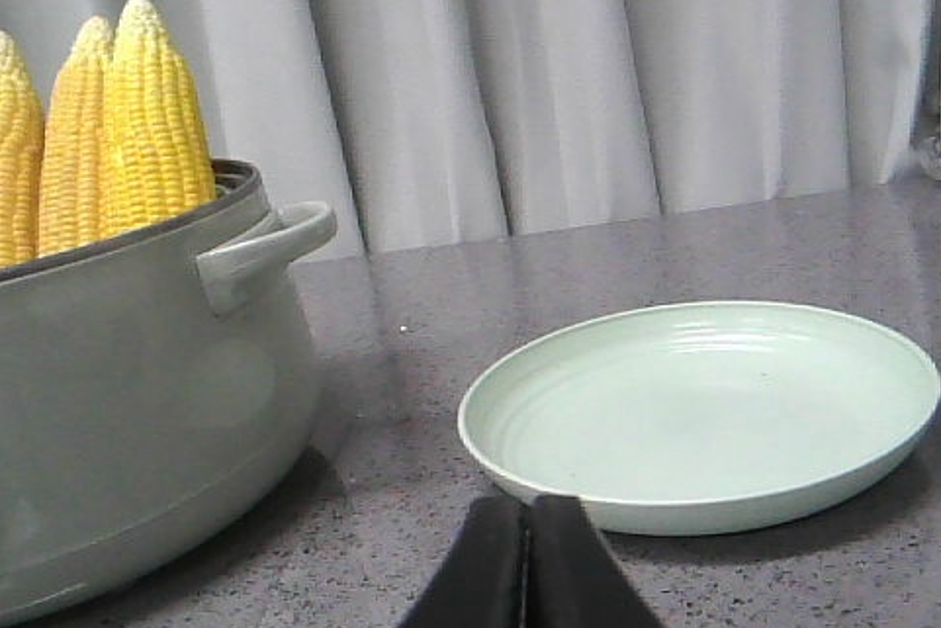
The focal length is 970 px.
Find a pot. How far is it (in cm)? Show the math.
Position in the image: (108, 396)
Endpoints: (45, 257), (171, 556)
Size in the image = √((171 - 45)² + (556 - 257)²) = 324 px
Physical size ≈ 11.9 cm
Distance = focal length · physical size / size in the image = 970 · 11.9 / 324 = 35.6 cm
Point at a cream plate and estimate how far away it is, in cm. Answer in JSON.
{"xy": [713, 415], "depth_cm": 43.1}
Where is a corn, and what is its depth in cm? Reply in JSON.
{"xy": [161, 179], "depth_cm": 42.6}
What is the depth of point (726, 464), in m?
0.390
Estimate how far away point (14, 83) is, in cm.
48.0
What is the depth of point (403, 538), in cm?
38.4
